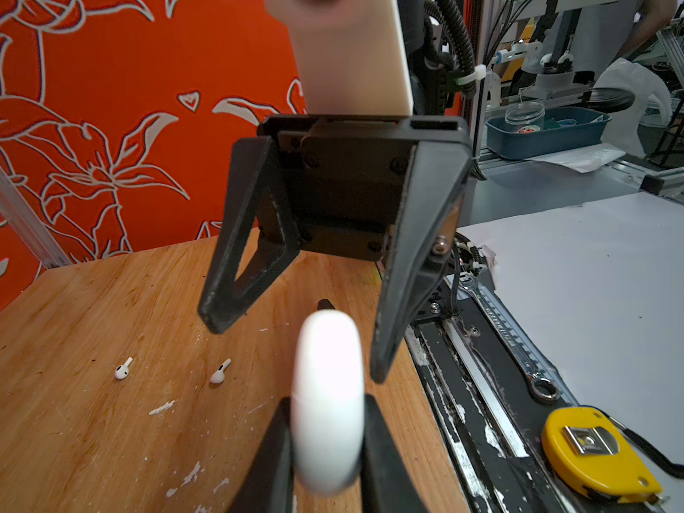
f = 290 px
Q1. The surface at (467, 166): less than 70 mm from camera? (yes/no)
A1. No.

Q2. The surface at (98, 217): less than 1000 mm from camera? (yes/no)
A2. Yes.

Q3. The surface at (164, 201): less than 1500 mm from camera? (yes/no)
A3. Yes.

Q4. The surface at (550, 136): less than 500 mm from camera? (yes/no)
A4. No.

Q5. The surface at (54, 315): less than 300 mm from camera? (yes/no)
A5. No.

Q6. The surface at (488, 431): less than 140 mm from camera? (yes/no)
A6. No.

